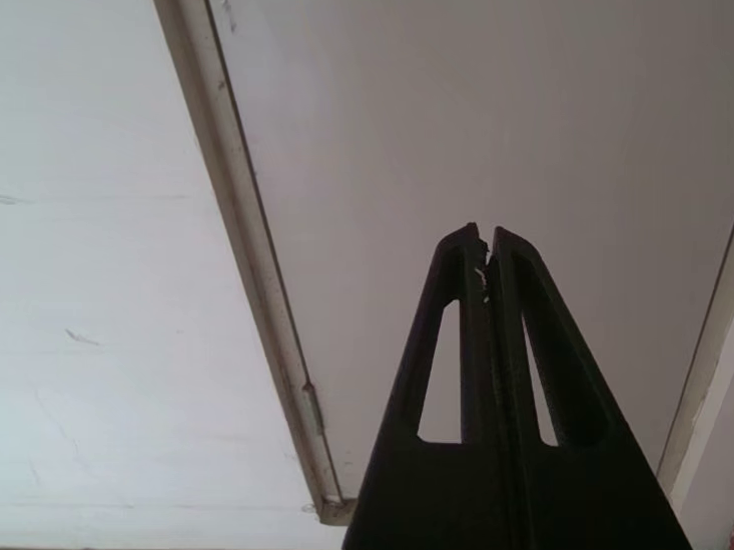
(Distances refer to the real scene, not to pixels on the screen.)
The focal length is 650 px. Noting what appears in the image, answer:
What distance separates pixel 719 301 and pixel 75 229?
71.5 cm

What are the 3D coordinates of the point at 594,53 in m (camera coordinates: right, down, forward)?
(0.200, -0.196, 0.554)

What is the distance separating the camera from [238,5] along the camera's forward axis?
56.8cm

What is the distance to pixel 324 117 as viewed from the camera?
24.63 inches

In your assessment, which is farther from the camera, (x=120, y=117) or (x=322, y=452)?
(x=322, y=452)

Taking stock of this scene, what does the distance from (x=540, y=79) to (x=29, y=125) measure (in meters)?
0.474

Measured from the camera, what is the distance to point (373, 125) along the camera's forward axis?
2.052 ft

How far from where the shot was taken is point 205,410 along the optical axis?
889 millimetres

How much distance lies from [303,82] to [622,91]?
292 millimetres

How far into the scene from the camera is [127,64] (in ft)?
1.908

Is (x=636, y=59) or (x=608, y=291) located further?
(x=608, y=291)

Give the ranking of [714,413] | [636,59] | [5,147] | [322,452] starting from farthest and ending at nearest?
[322,452]
[714,413]
[5,147]
[636,59]

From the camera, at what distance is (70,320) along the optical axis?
2.622ft

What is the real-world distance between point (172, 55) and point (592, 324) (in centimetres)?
53.4

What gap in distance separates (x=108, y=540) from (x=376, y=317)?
70.8 cm

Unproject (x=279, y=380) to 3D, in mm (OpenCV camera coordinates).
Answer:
(-110, 135, 849)

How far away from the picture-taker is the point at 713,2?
516mm

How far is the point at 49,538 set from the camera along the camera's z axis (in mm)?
1167

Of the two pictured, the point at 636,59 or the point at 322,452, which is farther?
the point at 322,452

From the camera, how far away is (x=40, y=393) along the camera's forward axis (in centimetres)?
89.6

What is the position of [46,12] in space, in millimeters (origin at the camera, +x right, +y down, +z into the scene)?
(-263, -218, 560)

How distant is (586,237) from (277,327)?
0.385 meters

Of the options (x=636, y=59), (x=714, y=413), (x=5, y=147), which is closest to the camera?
(x=636, y=59)
